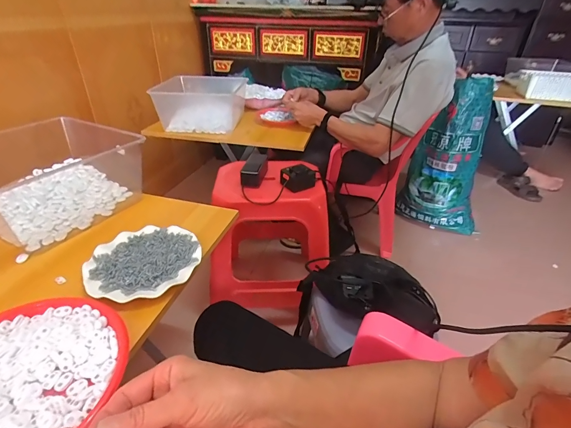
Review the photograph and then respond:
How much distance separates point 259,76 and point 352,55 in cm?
53.4

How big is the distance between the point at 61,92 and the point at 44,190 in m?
0.593

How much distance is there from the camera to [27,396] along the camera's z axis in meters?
0.369

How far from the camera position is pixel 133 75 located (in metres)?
1.338

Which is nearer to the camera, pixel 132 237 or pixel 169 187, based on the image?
pixel 132 237

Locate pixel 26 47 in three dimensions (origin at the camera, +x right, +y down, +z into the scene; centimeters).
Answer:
(-77.6, -50.0, 97.5)

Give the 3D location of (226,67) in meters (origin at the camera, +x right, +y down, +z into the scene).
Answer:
(-0.320, -0.786, 1.746)

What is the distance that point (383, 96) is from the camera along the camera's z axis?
1.013 metres

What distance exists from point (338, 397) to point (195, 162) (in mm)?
1661

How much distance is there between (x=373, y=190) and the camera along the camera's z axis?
47.89 inches

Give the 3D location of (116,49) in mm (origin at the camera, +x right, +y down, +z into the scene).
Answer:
(-631, -613, 1212)

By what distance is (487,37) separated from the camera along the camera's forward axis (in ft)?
6.714

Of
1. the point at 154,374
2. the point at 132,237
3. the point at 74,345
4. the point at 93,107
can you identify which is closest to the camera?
the point at 154,374

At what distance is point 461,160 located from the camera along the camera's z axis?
1.323 metres

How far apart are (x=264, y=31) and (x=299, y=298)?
1.295 meters

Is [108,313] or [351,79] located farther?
[351,79]

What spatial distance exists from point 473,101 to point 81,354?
1423 mm

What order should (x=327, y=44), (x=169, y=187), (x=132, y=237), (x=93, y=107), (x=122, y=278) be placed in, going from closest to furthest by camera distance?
(x=122, y=278), (x=132, y=237), (x=93, y=107), (x=327, y=44), (x=169, y=187)

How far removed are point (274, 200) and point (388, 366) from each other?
55.8cm

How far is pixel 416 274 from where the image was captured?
4.615ft

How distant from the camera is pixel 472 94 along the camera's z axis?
122.5 centimetres

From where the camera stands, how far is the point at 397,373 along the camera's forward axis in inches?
13.17

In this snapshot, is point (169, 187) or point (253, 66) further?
point (169, 187)
